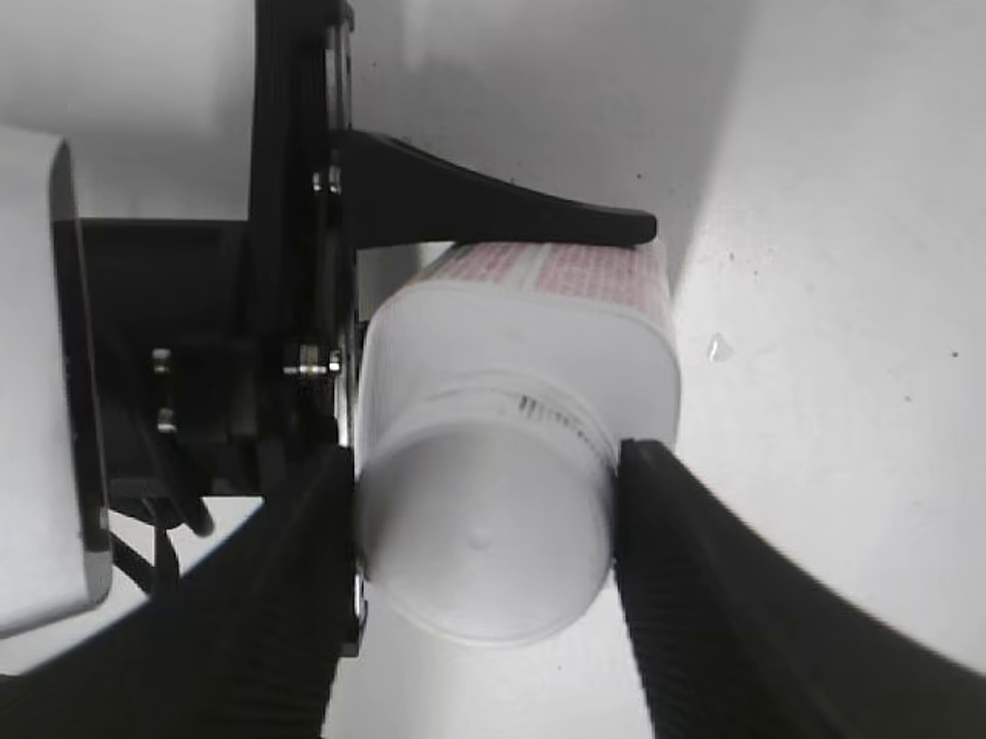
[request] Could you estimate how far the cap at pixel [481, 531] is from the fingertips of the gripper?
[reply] About 15 millimeters.
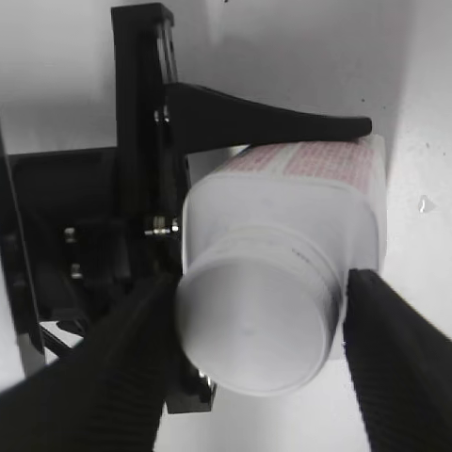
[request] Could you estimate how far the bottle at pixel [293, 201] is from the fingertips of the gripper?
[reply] About 28 millimeters.
